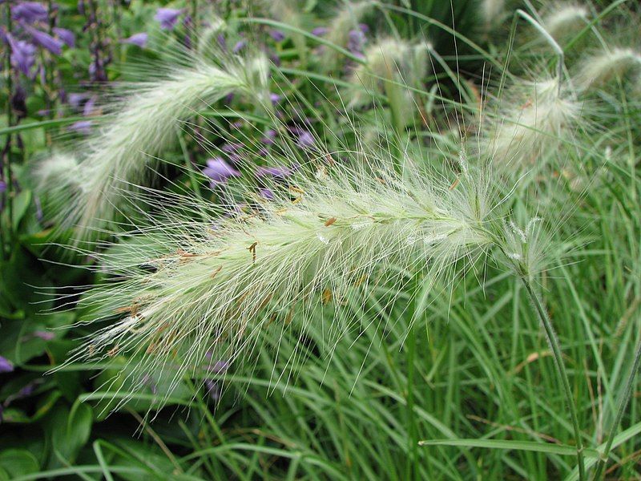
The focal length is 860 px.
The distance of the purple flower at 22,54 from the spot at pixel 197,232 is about 28.6 centimetres.
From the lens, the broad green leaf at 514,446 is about 27.4 centimetres away.
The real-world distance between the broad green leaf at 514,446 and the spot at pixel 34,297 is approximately 31.9 centimetres.
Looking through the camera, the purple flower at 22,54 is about 51.1 centimetres away.
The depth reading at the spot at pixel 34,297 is 49.7 centimetres.
